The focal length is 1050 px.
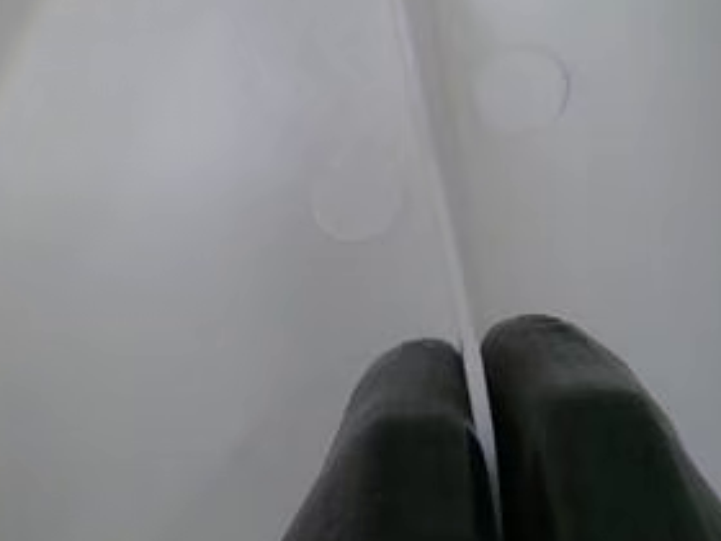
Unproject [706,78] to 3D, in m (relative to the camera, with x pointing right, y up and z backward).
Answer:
(0.045, 0.025, -0.136)

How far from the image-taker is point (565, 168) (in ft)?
0.489

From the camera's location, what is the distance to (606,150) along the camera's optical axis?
0.144 metres

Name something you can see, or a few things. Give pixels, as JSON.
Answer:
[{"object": "thin inner rib", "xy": [408, 55]}]

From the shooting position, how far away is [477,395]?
0.273 ft

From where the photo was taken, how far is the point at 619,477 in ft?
0.215

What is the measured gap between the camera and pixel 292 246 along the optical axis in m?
0.152

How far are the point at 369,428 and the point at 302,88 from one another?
0.084 metres

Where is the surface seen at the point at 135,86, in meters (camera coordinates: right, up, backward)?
(-0.033, 0.027, -0.156)

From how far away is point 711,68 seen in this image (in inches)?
5.33

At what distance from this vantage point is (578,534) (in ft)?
0.207

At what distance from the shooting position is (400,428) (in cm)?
7.1
